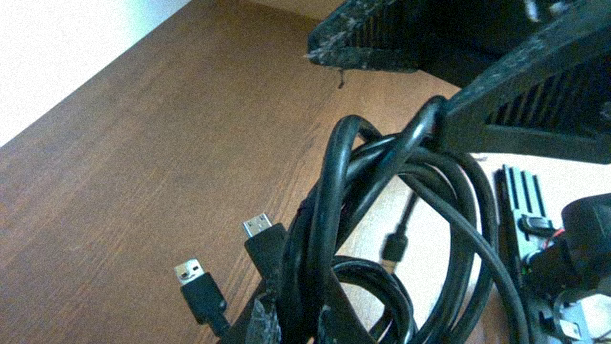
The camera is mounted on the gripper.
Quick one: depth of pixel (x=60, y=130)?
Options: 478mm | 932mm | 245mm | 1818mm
478mm

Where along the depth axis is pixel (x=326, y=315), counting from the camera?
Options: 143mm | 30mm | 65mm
65mm

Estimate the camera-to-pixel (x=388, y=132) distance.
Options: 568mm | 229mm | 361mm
568mm

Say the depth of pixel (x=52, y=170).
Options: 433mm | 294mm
433mm

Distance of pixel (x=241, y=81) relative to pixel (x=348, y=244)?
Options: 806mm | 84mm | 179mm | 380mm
380mm

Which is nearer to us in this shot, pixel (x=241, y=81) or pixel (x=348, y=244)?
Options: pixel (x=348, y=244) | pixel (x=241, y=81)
pixel (x=348, y=244)

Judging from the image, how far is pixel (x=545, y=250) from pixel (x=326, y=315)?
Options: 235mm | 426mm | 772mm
426mm

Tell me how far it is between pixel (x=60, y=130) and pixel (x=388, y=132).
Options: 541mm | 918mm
541mm

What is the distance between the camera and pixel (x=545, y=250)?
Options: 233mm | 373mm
373mm

